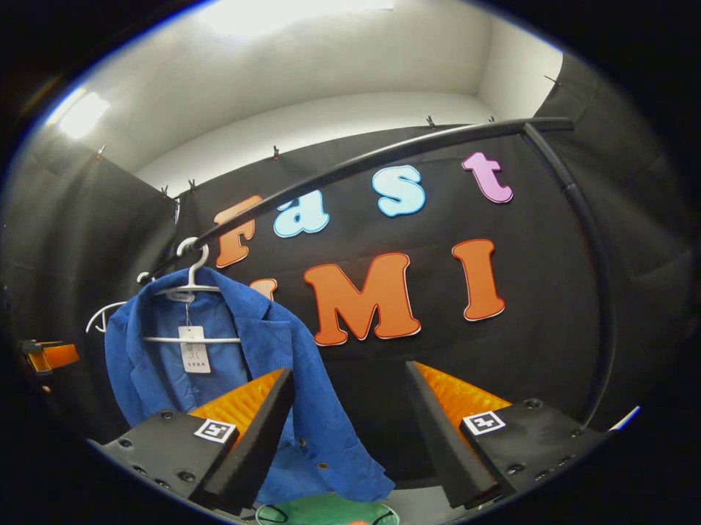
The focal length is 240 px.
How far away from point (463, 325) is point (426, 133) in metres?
1.001

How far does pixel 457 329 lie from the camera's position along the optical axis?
0.707m

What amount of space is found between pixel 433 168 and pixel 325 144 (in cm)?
54.4

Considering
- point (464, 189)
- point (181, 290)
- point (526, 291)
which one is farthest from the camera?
point (464, 189)

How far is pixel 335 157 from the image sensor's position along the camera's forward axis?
0.986 m

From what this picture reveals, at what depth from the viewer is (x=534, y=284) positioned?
2.218 ft

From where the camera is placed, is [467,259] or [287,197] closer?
[287,197]

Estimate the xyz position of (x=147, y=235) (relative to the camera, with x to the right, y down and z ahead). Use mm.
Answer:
(-1035, -166, 858)

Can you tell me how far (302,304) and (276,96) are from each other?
2170mm

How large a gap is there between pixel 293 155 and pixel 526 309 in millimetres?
1271

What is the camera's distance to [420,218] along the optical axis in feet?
2.712

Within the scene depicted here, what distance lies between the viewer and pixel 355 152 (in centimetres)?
97.4

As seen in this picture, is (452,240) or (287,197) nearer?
(287,197)

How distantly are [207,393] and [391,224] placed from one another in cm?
80.3

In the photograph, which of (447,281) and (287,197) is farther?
(447,281)

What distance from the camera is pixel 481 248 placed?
0.753m

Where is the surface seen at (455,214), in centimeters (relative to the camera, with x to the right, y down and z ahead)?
(39.6, -20.9, 80.5)

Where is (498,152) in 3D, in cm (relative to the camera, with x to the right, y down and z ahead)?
(71.2, -60.4, 83.7)

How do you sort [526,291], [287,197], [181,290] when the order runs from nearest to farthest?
[287,197] → [181,290] → [526,291]

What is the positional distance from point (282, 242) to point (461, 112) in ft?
7.215

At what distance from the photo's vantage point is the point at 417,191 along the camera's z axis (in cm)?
85.7

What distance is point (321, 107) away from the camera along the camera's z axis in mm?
1768

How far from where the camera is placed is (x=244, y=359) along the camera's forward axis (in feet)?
1.100
